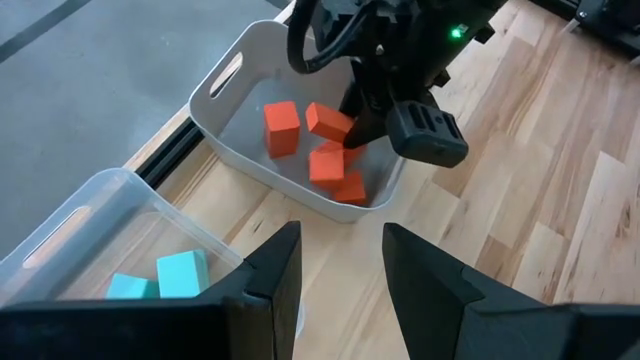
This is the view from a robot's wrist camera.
Gripper direction (vertical, image) to get closer to the red block at <281, 114>: up.
For horizontal centring in the image, the light blue block at <183, 271> has to move to the right.
Horizontally in the image, the red block at <281, 114> is, relative to the light blue block at <183, 271>, to the right.
Looking at the image, the light blue block at <183, 271> is positioned relative to the red block at <281, 114> in this vertical direction: down.
